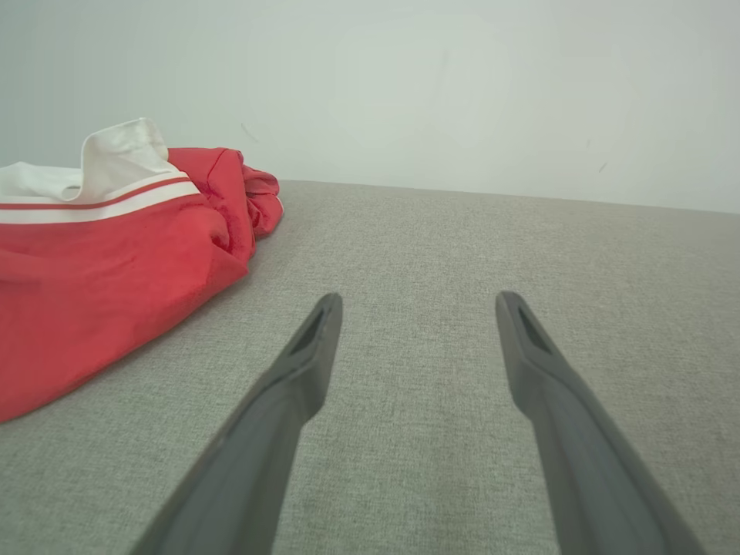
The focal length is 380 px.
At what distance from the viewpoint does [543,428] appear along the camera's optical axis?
7.2 cm

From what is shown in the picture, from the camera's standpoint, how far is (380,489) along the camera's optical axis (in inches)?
6.89

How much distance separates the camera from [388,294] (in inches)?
10.95

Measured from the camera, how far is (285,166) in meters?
0.684

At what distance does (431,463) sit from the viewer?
0.594 feet

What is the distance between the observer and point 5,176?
0.881 feet

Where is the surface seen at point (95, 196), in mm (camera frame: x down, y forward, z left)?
(-54, 267, 181)

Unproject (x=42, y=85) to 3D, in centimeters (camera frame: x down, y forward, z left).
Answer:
(-33.3, 69.6, 56.6)

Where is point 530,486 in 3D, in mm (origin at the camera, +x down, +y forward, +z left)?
(101, 168, -77)

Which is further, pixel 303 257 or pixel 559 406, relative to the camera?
pixel 303 257

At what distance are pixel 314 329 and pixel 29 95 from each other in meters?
0.915

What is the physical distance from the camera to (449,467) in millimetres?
179

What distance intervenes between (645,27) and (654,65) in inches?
2.08

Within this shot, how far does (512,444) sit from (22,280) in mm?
298

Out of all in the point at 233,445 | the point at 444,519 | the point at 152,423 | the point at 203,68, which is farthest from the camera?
the point at 203,68

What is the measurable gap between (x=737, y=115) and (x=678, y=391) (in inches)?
22.21

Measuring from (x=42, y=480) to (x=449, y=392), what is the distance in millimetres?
213

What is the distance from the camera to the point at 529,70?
0.529 metres

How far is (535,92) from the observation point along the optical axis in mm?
541

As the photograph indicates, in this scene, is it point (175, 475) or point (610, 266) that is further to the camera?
point (610, 266)

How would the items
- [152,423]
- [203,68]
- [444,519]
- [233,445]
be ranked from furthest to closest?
[203,68] → [152,423] → [444,519] → [233,445]

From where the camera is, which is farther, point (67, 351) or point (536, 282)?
point (536, 282)

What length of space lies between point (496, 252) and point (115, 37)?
2.284 feet
